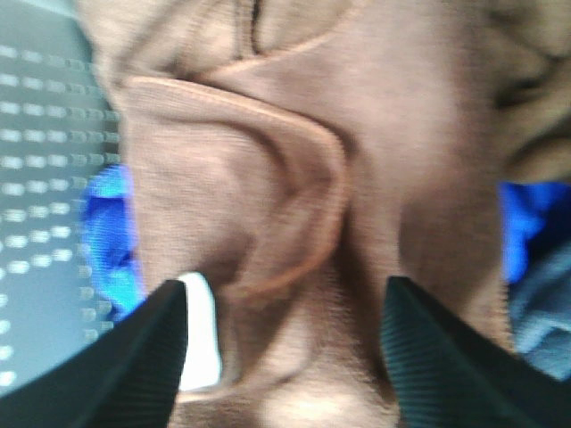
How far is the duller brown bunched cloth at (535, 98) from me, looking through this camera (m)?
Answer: 0.127 metres
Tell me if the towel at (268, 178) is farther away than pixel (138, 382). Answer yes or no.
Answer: yes
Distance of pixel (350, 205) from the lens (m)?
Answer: 0.149 metres
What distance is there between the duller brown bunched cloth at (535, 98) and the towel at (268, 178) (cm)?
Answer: 8.5 centimetres
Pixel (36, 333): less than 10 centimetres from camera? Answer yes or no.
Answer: no
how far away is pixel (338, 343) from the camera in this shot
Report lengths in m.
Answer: 0.135 metres
